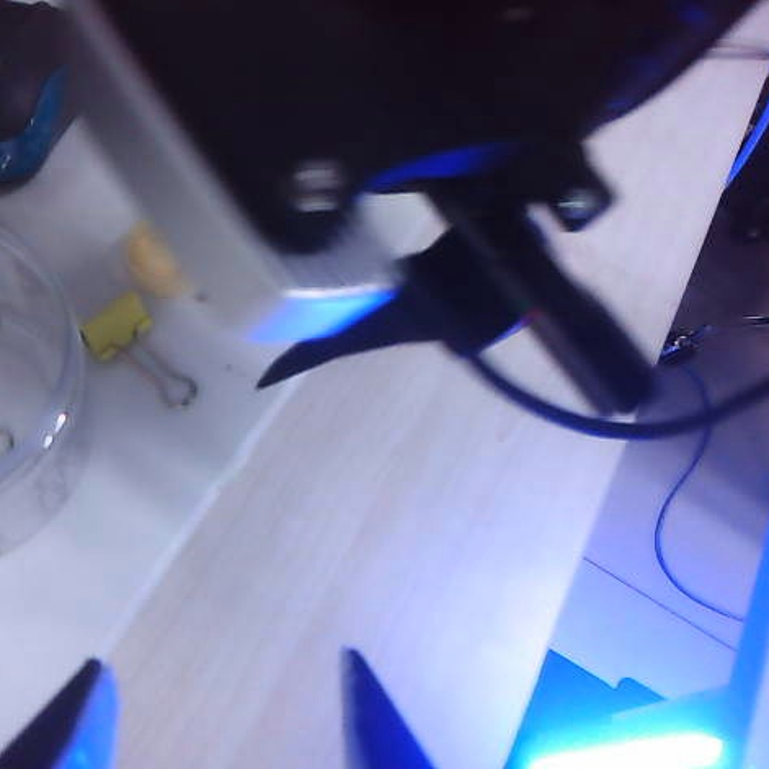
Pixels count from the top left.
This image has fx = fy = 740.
Along the gripper's pointing direction, the yellow clip at <110, 332> lies ahead of the fingertips by 18.8cm.
Relative to my fingers, the yellow clip at <110, 332> is on my left.
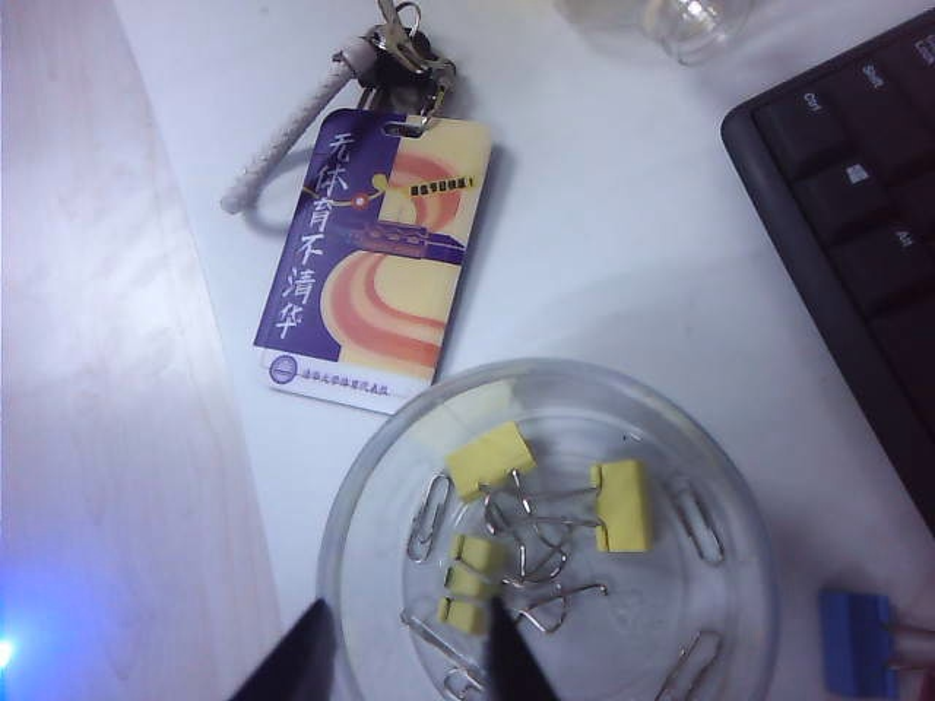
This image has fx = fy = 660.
Along the gripper's pointing direction, the blue clip at <855, 619> lies ahead of the fingertips by 5.2cm.
Relative to my fingers, the blue clip at <855, 619> is on my right.
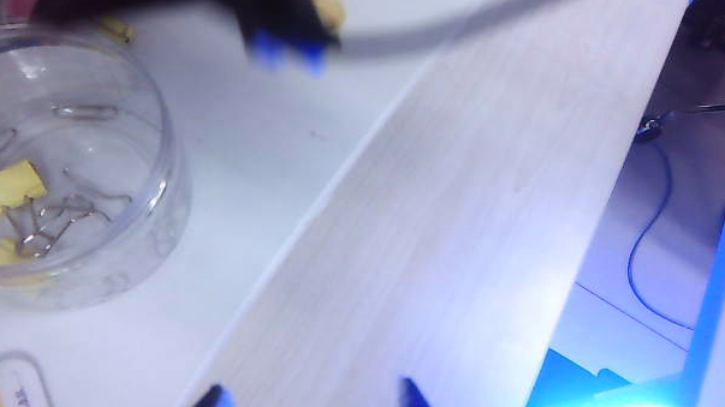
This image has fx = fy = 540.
Along the gripper's pointing direction, the yellow clip at <17, 183> lies ahead of the fingertips by 14.4cm.
Relative to my fingers, the yellow clip at <17, 183> is on my left.
